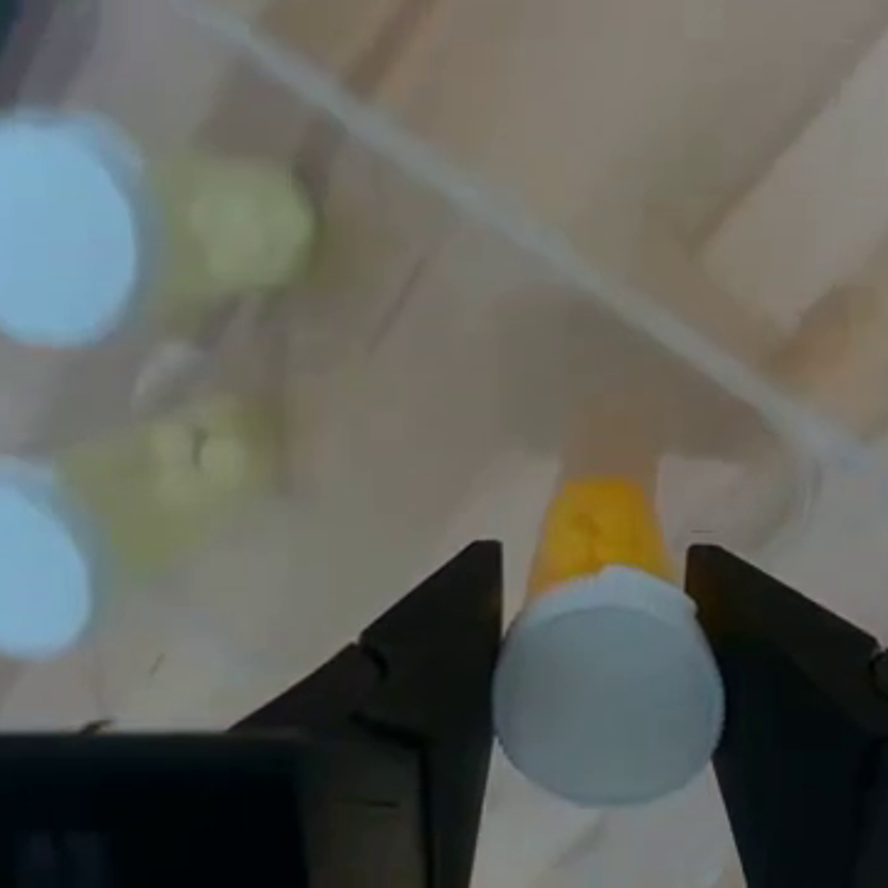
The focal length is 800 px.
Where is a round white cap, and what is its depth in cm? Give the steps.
Position in the image: (1, 546)
Endpoints: (7, 477), (7, 654)
Size in the image = 654 − 477 = 177 px
Real size ≈ 2.3 cm
Distance = focal length × real size ÷ size in the image = 800 × 2.3 ÷ 177 = 10.4 cm
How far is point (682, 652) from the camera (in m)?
0.082
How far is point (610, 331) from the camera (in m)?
0.144
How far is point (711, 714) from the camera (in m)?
0.083
